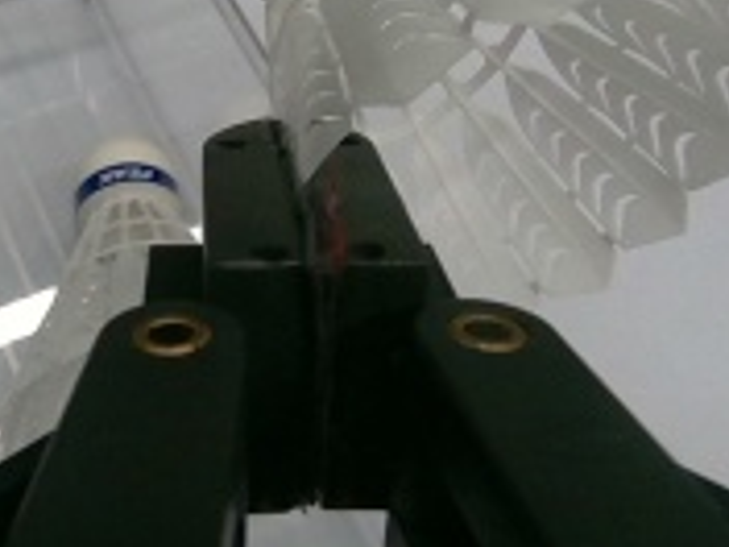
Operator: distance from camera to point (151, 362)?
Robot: Roughly 0.074 m.
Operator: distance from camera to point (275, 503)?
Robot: Roughly 0.091 m.
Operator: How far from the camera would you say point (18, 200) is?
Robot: Roughly 0.222 m.
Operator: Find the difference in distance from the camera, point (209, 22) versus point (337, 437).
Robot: Roughly 0.167 m.
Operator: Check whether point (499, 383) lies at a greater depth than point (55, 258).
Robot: Nope.
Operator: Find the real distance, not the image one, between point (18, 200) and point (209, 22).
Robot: Roughly 0.078 m.
